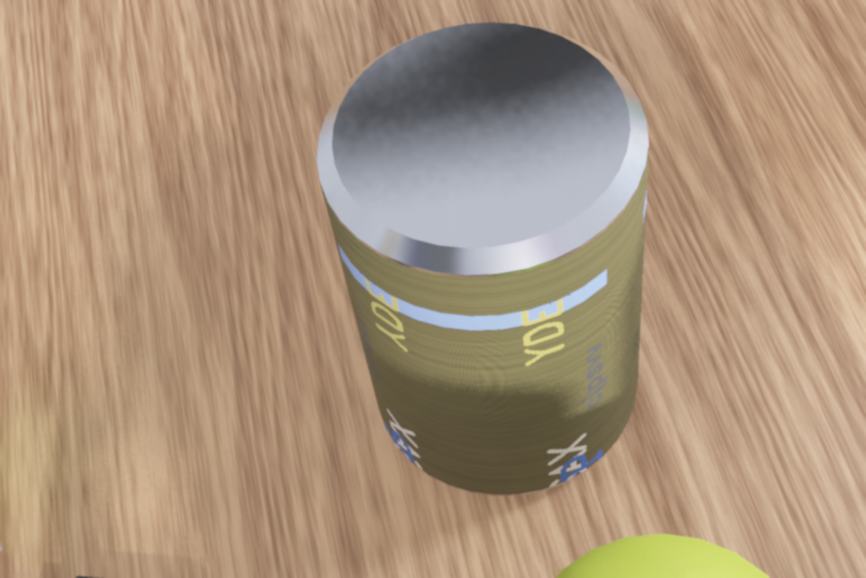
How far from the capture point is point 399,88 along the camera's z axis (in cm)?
31.0

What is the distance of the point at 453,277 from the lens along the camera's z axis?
28.4cm

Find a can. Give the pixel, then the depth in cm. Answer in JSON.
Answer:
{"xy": [492, 249], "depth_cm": 28.2}

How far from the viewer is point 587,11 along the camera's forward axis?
47.4 cm

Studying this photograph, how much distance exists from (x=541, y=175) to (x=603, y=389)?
0.07 m

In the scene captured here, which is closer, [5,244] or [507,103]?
[507,103]

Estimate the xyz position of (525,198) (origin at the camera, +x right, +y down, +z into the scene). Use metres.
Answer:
(0.020, -0.019, 0.288)

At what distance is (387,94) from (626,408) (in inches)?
4.47

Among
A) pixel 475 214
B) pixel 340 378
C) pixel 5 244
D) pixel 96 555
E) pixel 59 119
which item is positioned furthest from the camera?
pixel 59 119

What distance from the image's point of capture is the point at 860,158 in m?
0.42

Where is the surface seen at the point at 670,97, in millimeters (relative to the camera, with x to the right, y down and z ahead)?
(78, -63, 447)

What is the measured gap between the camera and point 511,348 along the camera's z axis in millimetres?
306

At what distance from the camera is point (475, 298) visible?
0.950 ft

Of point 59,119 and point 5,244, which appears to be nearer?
point 5,244

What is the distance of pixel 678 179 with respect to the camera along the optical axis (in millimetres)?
427

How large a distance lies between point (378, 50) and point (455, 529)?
184mm

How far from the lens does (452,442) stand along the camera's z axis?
34.6 cm

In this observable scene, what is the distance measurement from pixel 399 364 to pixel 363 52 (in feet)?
0.58
